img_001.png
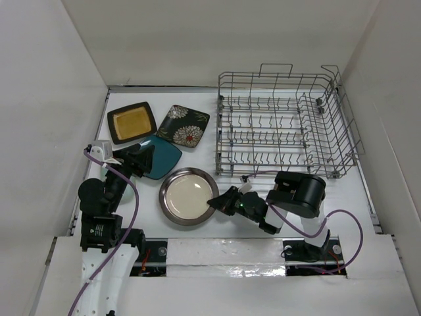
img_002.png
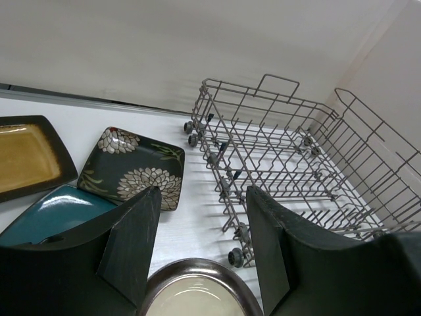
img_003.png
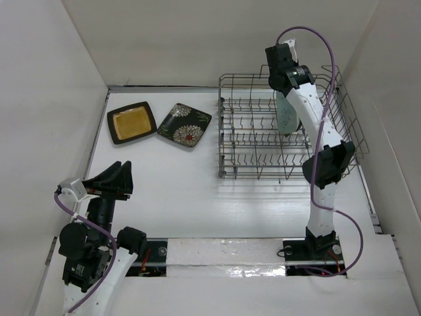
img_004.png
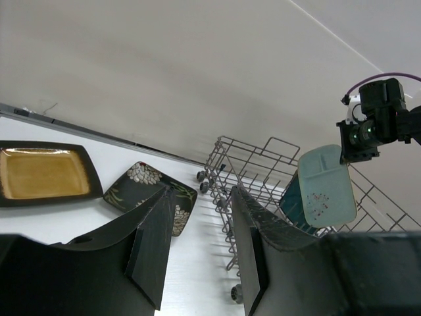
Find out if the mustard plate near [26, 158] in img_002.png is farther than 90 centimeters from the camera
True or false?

False

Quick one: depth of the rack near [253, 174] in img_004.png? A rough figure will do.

Approximately 102 centimeters

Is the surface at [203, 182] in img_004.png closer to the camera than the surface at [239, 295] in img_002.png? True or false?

False

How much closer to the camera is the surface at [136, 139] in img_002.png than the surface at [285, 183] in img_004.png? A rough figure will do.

48 centimeters

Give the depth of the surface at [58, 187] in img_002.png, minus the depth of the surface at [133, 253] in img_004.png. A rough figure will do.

36 centimeters

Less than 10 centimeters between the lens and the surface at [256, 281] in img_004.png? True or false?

True

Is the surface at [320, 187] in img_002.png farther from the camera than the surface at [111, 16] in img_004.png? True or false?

True

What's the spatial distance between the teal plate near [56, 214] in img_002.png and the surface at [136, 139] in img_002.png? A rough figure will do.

Approximately 24 centimeters

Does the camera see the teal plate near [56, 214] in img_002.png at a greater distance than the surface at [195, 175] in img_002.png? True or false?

False

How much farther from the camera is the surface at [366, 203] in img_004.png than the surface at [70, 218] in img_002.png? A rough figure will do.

53 centimeters

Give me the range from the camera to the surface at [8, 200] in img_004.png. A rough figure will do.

Approximately 45 centimeters

